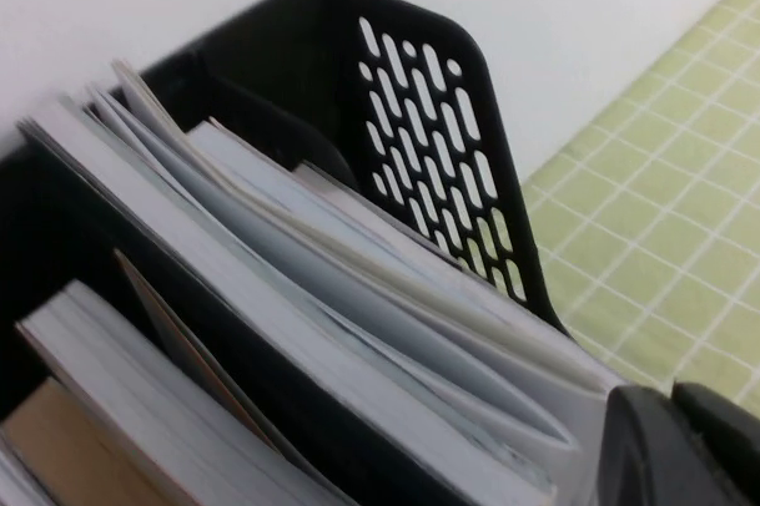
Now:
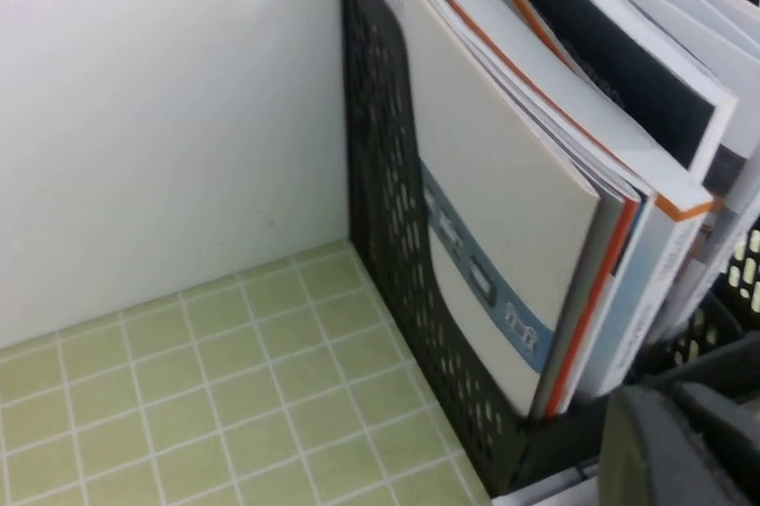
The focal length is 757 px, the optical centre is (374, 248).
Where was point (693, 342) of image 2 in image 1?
out of view
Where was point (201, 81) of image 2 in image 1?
out of view
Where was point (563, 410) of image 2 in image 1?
out of view
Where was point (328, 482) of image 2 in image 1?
out of view
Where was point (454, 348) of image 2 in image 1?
out of view
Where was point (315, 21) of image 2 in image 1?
out of view
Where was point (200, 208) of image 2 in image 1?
out of view
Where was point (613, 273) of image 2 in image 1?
out of view
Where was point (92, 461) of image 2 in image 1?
out of view
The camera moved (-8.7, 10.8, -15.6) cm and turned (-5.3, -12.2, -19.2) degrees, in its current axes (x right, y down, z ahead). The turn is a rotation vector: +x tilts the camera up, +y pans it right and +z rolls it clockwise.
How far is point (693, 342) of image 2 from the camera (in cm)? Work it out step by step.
Same point in image 1: out of view, so can't triangulate
Depth ≈ 54.7 cm
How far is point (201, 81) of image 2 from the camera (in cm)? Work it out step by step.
Same point in image 1: out of view, so can't triangulate
Depth ≈ 50.4 cm
